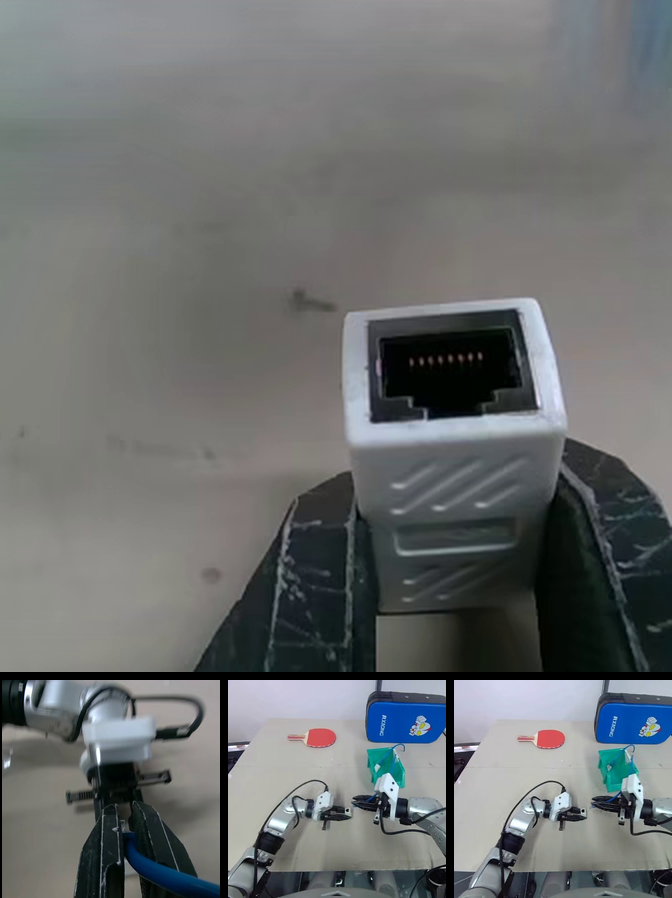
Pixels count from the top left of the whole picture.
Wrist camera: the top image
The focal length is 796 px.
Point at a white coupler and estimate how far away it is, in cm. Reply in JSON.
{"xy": [451, 437], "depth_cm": 7.3}
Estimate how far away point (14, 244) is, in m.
0.138
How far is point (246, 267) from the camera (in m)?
0.134
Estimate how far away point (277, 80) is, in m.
0.176
